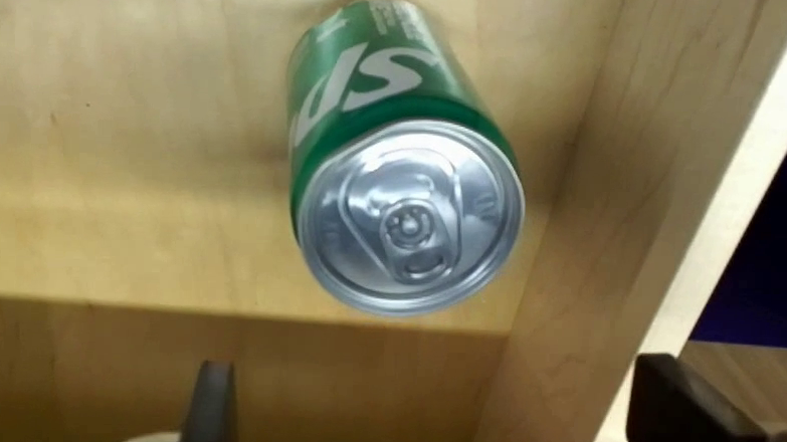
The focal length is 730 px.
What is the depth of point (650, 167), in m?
0.219
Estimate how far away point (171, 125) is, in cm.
27.0
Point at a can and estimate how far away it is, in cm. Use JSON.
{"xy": [389, 121], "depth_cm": 16.4}
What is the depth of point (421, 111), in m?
0.164
